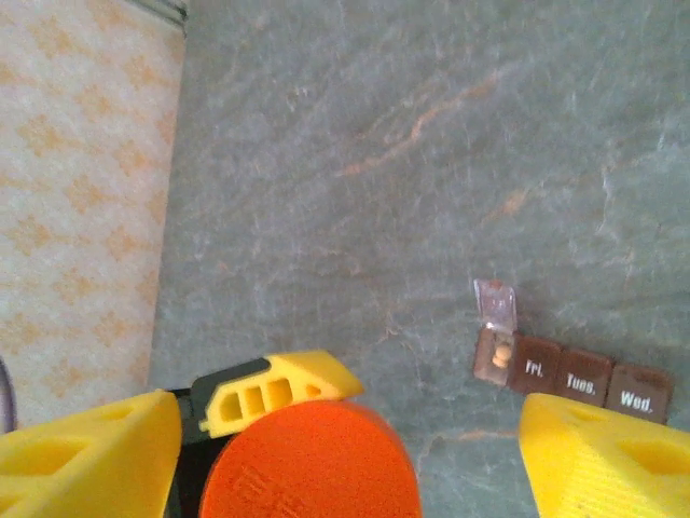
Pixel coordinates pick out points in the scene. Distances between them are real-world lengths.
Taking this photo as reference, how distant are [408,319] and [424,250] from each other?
2.43 inches

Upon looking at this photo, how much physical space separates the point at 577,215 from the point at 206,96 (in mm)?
528

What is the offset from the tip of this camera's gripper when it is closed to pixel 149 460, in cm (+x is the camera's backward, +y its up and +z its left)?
(1.3, -0.4, 3.9)

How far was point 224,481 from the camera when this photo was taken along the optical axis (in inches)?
3.73

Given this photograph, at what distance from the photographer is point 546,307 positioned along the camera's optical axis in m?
0.295

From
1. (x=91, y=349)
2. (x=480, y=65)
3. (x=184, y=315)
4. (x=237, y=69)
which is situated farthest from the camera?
(x=91, y=349)

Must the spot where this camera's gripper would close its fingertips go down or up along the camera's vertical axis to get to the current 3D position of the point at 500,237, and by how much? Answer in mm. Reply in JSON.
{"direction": "up", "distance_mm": 48}

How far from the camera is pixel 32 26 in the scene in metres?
0.584

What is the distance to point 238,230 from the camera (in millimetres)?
535

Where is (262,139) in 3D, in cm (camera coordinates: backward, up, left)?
(-51.8, 14.2, 10.7)

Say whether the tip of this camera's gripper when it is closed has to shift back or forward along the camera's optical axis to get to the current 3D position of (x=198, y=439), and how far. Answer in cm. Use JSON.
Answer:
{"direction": "forward", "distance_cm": 7.8}

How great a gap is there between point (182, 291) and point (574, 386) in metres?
0.522

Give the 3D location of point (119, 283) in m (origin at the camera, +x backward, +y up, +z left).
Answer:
(-0.697, -0.046, 0.383)

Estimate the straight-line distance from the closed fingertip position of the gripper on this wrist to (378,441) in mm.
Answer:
10

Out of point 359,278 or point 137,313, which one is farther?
point 137,313

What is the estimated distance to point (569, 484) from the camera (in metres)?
0.075

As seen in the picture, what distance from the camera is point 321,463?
94 millimetres

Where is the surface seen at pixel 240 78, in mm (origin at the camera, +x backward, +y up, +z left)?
(-557, 235, 144)

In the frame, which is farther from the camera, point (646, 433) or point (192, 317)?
point (192, 317)

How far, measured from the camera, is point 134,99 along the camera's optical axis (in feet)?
2.272

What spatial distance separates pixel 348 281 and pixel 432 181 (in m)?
0.125

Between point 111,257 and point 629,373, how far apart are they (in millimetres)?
711

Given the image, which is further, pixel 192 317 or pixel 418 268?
pixel 192 317

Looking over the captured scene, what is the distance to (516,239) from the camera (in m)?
0.312

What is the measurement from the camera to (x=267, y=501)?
9.3cm

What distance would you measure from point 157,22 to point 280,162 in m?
0.438

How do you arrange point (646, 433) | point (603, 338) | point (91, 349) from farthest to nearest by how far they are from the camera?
1. point (91, 349)
2. point (603, 338)
3. point (646, 433)
